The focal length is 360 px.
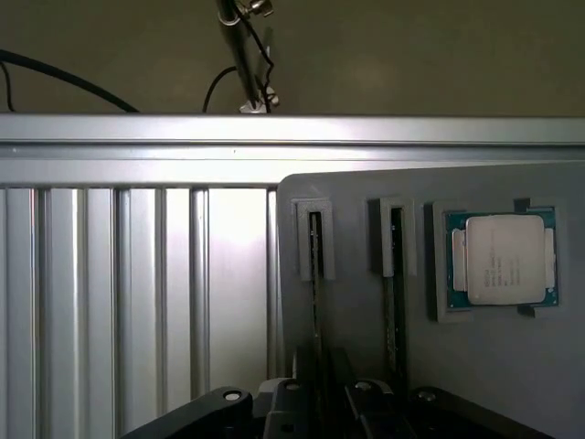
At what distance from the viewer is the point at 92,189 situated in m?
0.182

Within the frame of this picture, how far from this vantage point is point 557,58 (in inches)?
42.20

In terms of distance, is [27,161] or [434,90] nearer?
[27,161]

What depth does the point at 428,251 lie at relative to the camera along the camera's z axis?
0.581 ft

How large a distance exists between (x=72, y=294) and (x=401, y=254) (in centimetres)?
16.3

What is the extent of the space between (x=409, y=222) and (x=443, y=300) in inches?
1.74

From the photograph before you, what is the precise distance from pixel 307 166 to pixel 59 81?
1136mm

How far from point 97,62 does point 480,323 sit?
118.3cm

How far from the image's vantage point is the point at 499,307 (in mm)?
181

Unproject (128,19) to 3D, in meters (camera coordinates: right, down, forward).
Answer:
(-0.471, -0.589, 1.027)

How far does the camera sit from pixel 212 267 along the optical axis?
7.25 inches

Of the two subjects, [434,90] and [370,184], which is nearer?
[370,184]

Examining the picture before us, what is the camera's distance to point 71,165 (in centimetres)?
18.1

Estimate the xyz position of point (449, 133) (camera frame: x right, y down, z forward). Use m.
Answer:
(0.083, -0.047, 0.189)

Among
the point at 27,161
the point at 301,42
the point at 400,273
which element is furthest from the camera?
the point at 301,42

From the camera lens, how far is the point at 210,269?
0.604ft

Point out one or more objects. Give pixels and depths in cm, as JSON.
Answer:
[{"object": "ram", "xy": [315, 294], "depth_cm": 16.5}]

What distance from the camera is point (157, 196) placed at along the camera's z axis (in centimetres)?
18.4
